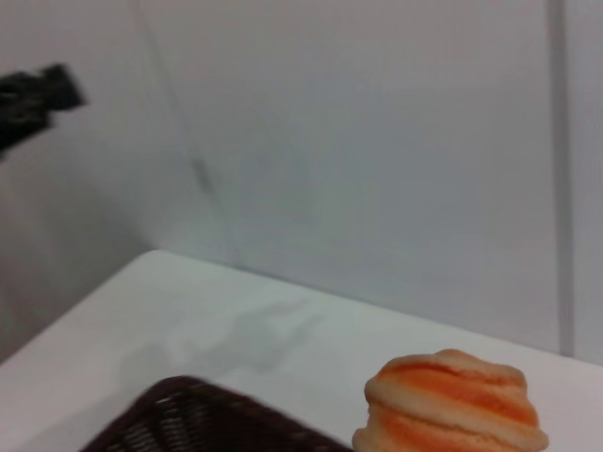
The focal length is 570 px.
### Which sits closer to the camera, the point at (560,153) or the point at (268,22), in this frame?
The point at (560,153).

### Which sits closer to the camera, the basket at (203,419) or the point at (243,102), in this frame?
The basket at (203,419).

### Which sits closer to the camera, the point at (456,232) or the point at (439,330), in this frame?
The point at (456,232).

